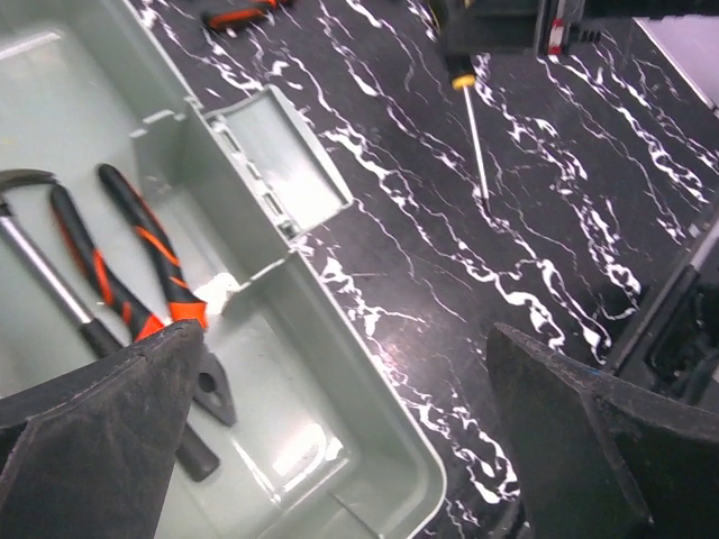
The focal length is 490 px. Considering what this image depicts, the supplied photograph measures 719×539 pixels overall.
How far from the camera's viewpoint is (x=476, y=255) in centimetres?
43.8

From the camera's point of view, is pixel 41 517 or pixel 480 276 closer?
pixel 41 517

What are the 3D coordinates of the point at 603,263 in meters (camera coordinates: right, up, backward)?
(0.242, 0.006, -0.484)

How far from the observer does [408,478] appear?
0.945 ft

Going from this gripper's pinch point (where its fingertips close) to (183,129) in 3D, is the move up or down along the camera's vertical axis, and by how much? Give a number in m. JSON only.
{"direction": "up", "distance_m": 0.102}

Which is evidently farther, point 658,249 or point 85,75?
point 658,249

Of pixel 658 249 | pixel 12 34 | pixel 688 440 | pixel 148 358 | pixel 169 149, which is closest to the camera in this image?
pixel 688 440

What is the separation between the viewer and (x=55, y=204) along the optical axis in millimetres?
310

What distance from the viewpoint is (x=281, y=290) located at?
1.030 feet

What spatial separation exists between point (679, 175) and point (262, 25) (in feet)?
1.552

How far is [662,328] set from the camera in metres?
0.485

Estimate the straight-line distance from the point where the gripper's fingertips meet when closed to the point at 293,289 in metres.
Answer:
0.150

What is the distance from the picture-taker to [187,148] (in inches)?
11.98

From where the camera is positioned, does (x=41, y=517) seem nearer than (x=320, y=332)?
Yes

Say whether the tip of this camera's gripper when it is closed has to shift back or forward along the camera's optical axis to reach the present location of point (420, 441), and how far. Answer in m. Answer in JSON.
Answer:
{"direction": "forward", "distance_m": 0.120}

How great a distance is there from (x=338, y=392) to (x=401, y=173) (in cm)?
20.2

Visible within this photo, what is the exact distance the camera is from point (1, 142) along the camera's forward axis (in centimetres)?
32.5

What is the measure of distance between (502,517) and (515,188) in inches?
11.47

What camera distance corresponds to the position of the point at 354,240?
40.2 centimetres

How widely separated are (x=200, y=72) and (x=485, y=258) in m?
0.289

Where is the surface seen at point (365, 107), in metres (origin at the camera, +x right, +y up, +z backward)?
(0.005, 0.144, -0.432)

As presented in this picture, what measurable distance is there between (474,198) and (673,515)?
0.402 m

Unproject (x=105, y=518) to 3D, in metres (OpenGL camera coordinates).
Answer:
(-0.049, -0.048, -0.091)

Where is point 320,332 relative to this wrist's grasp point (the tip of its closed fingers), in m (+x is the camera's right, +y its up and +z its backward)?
(-0.019, -0.020, -0.150)

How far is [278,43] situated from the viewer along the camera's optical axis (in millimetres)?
417

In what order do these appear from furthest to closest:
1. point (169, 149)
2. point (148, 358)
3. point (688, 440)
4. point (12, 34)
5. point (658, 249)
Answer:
point (658, 249) > point (12, 34) > point (169, 149) > point (148, 358) > point (688, 440)

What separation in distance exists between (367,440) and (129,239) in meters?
0.218
